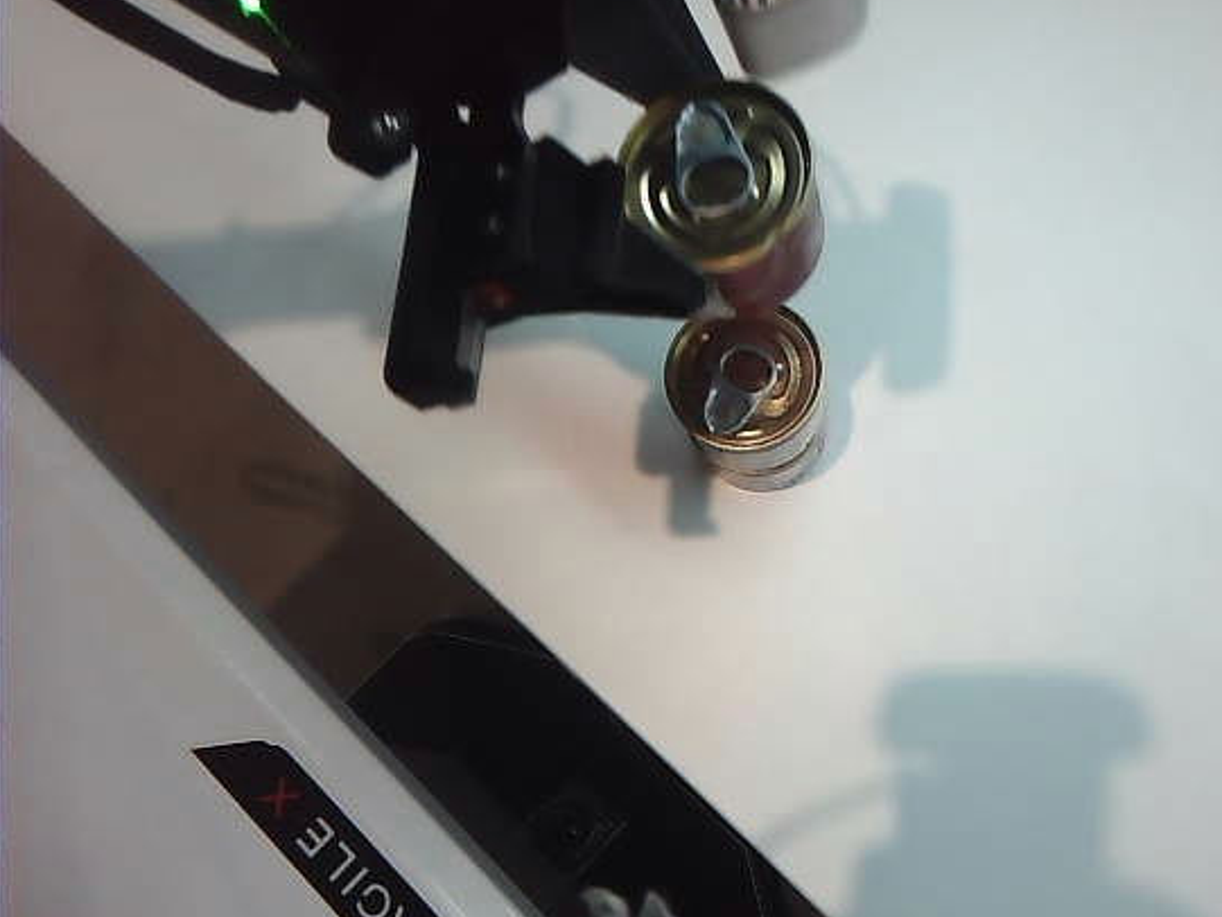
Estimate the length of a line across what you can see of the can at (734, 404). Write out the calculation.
Real size ~ 5.1 cm
Opposite edges: (676, 414), (824, 391)
Apparent size = sqrt((824 - 676)**2 + (414 - 391)**2) = 150 px
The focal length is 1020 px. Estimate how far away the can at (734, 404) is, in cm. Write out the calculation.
Depth = focal length * real size / apparent size = 1020 * 5.1 / 150 = 34.7 cm
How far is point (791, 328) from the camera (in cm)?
34.6
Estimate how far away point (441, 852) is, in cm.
39.9
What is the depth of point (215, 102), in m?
0.464
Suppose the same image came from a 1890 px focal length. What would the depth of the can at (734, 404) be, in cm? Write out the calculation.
Depth = focal length * real size / apparent size = 1890 * 5.1 / 150 = 64.3 cm
